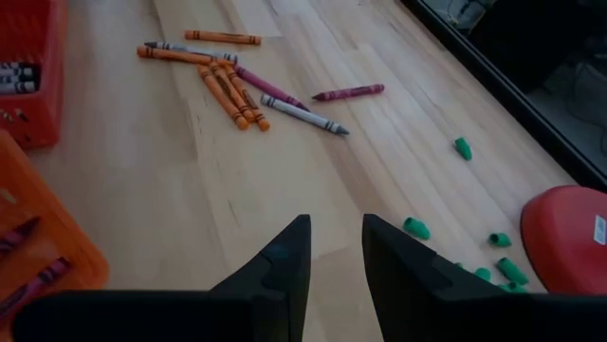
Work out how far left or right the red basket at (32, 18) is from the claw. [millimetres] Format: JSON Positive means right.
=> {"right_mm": -224}
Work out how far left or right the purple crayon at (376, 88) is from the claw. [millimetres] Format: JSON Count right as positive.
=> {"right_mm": 68}
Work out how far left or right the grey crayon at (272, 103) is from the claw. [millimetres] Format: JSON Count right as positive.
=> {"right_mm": -43}
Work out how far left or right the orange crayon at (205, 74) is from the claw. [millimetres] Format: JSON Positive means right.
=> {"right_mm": -109}
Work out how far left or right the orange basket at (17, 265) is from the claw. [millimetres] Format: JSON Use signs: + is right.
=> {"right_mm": -176}
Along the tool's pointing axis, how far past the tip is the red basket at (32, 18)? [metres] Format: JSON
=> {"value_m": 0.170}
